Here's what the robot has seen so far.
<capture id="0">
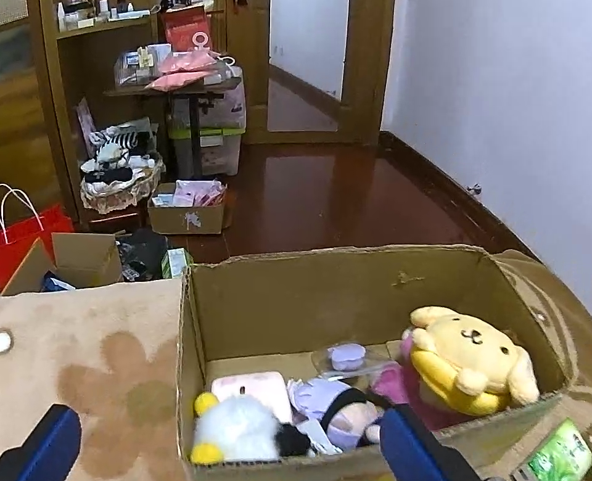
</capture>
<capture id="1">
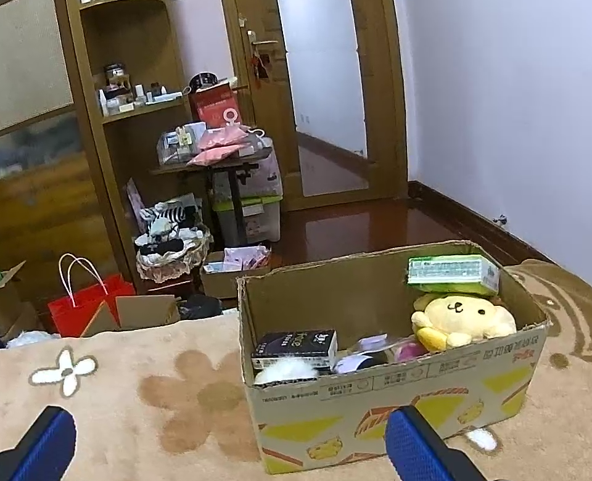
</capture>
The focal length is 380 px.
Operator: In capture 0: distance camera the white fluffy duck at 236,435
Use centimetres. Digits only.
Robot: 16.9
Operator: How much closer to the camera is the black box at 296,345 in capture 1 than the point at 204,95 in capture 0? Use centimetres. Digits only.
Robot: 81.5
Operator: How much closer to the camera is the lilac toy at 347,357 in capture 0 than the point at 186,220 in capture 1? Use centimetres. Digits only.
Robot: 116.5
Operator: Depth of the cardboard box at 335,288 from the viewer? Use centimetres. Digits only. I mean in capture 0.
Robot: 29.0
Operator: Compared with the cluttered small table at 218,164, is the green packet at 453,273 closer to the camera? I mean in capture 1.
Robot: Yep.
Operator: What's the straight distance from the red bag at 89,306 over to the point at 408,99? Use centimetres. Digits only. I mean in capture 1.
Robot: 196.7
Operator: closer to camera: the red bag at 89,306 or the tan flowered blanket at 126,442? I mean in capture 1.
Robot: tan flowered blanket
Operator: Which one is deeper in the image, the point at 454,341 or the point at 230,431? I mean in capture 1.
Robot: point at 230,431
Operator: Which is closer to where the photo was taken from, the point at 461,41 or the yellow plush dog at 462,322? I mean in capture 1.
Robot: yellow plush dog at 462,322
